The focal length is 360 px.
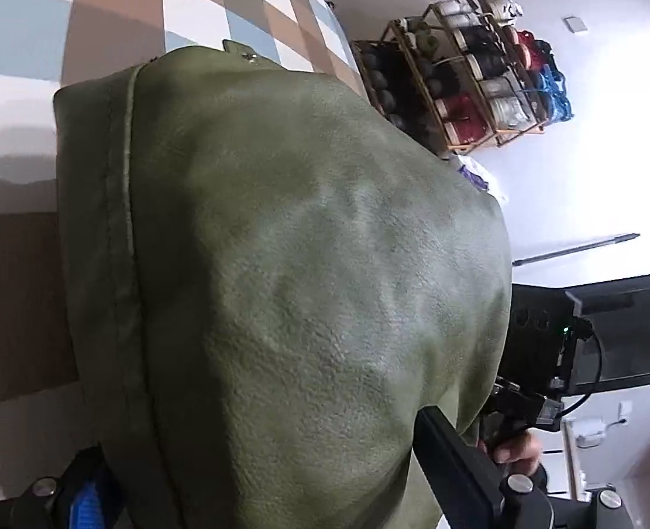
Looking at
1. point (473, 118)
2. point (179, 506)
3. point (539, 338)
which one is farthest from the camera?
point (473, 118)

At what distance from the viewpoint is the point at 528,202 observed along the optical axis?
1.326 metres

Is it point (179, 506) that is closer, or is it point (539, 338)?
point (179, 506)

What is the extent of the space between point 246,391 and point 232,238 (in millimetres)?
31

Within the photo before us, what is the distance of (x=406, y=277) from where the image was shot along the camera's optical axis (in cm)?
9.8

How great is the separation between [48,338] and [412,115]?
5.057ft

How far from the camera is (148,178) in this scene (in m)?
0.071

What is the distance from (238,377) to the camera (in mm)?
68

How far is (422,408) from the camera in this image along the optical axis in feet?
0.343

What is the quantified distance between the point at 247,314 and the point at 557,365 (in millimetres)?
241

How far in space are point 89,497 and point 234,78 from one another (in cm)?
11.4

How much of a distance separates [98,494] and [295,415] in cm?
5.8

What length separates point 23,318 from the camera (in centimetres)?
8.0

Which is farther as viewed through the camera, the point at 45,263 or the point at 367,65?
the point at 367,65

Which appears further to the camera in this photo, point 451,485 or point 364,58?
point 364,58

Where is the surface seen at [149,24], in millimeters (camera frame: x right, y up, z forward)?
(-87, 134, 145)

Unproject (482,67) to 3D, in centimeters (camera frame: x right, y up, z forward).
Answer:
(60.5, 74.6, 111.3)

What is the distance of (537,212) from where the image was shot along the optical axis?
1310mm

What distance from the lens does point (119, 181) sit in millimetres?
70

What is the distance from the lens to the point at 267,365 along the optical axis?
0.234 feet

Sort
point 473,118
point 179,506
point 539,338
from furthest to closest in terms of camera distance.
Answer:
point 473,118
point 539,338
point 179,506

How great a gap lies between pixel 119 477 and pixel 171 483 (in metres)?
0.019

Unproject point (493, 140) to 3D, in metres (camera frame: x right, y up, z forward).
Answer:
(0.692, 0.513, 1.294)
